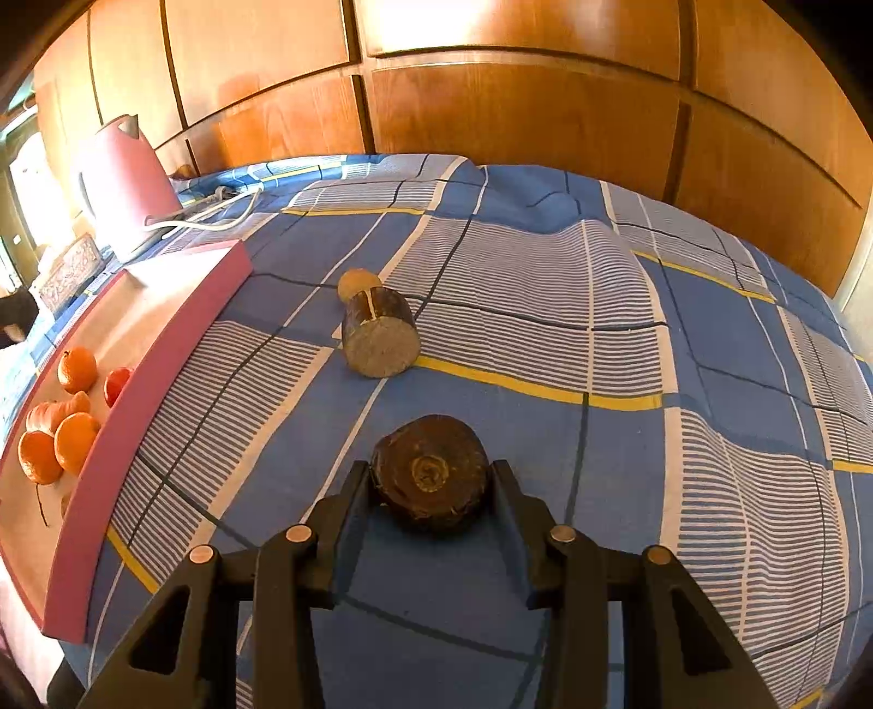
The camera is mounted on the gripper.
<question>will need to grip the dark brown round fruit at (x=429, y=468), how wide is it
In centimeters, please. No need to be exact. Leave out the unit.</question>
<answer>4</answer>
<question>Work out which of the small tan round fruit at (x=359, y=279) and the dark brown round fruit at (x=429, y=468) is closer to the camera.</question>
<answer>dark brown round fruit</answer>
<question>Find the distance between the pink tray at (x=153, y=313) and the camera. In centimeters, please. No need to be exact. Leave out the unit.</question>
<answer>21</answer>
